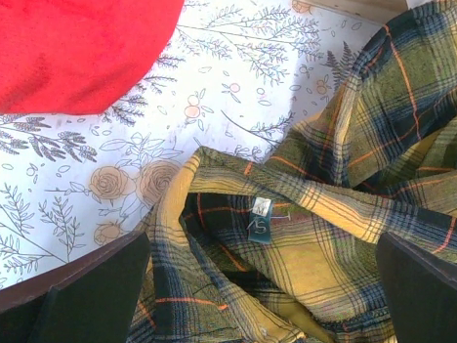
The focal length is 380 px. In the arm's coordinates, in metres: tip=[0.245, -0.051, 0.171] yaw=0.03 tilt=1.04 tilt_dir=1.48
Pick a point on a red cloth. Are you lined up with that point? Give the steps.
Red cloth: pixel (61, 30)
Spot straight below the gripper: (233, 245)
Offset right in the picture ≈ -0.123 m
Offset up in the picture ≈ 0.153 m
Picture right, in the arm's axes = (cos(yaw), sin(yaw)) = (cos(0.03), sin(0.03)) = (1.000, 0.030)
Picture up, in the arm's axes = (-sin(yaw), cos(yaw)) = (-0.030, 1.000)
Move = offset right · picture right + offset up · picture up = -0.123 · (1.000, 0.030) + 0.153 · (-0.030, 1.000) = (-0.128, 0.149) m
Target = tip + move = (0.245, -0.051) + (-0.128, 0.149) = (0.117, 0.098) m
Length of the move = √((-0.128)² + 0.149²) = 0.196 m
Lined up (within 0.02 m)? 0.196 ≥ 0.02, so no
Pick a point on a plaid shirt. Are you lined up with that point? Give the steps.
Plaid shirt: pixel (445, 144)
Spot straight below the gripper: (233, 245)
Offset right in the picture ≈ 0.176 m
Offset up in the picture ≈ 0.083 m
Picture right, in the arm's axes = (cos(yaw), sin(yaw)) = (cos(0.03), sin(0.03)) = (1.000, 0.030)
Picture up, in the arm's axes = (-sin(yaw), cos(yaw)) = (-0.030, 1.000)
Move = offset right · picture right + offset up · picture up = 0.176 · (1.000, 0.030) + 0.083 · (-0.030, 1.000) = (0.174, 0.088) m
Target = tip + move = (0.245, -0.051) + (0.174, 0.088) = (0.419, 0.037) m
Length of the move = √(0.174² + 0.088²) = 0.195 m
Lined up (within 0.02 m)? 0.195 ≥ 0.02, so no
